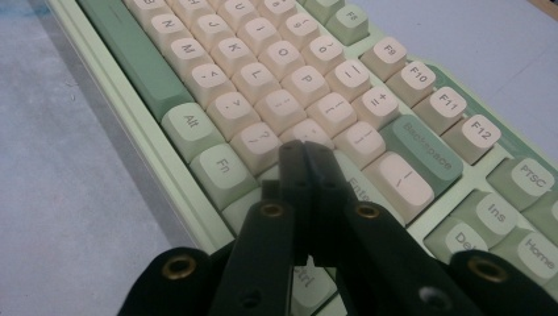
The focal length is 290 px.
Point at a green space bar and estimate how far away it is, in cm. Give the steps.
Position in the image: (159, 87)
Edges: (118, 61), (149, 41)
Apparent size = sqrt((149 - 118)^2 + (61 - 41)^2) = 37 px
Actual size: about 1.6 cm
Depth = focal length * actual size / apparent size = 290 * 1.6 / 37 = 12.5 cm
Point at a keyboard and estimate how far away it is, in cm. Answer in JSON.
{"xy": [230, 77], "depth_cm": 13.2}
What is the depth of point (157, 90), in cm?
11.8
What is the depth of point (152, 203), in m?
0.123
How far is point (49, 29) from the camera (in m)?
0.158
